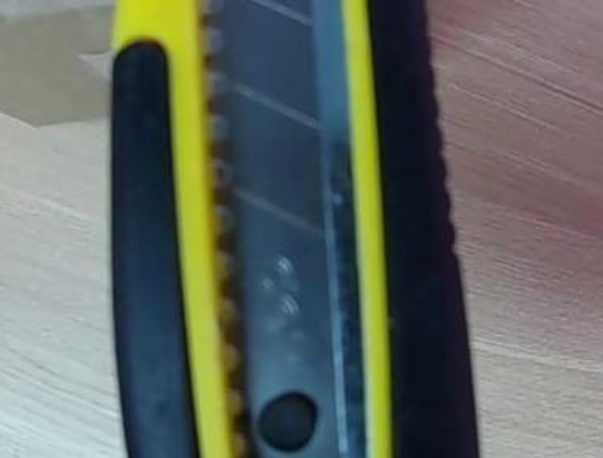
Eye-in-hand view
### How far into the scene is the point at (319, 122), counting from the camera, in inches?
That's 2.5 inches.

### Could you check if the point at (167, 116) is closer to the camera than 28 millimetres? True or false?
false

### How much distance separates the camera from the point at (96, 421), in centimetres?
Its depth is about 22.5 centimetres.

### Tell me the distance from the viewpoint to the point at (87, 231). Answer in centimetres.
That's 22.7 centimetres.

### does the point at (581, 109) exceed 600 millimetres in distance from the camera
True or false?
false

